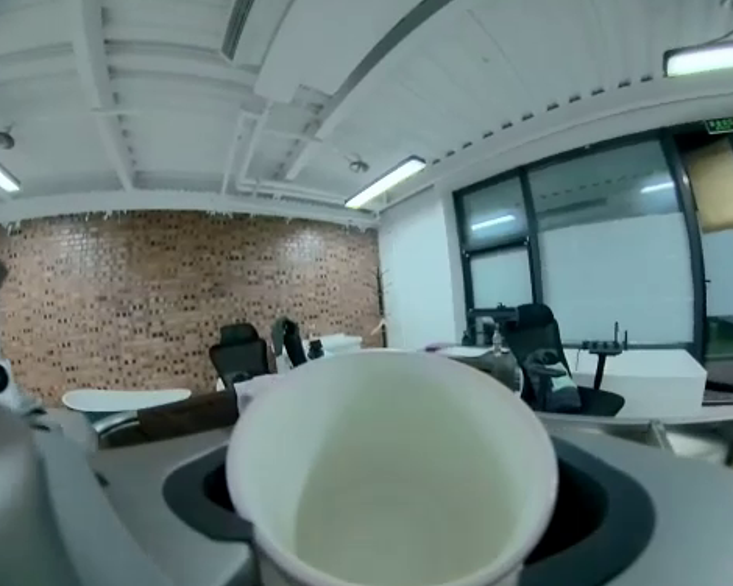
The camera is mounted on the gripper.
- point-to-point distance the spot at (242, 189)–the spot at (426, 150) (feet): 7.4
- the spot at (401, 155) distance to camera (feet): 8.6
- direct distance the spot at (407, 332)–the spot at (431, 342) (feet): 1.6
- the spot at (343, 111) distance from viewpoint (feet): 5.6
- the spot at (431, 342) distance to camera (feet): 10.3
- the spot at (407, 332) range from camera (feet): 11.5
